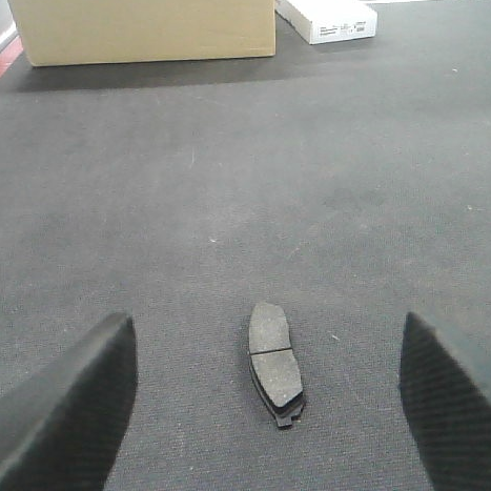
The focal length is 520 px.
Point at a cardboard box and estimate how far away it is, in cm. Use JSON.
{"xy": [69, 25], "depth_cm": 91.1}
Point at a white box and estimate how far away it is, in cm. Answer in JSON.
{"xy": [322, 13], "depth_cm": 102.6}
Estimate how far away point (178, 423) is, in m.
0.36
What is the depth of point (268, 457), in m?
0.34
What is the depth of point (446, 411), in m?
0.10
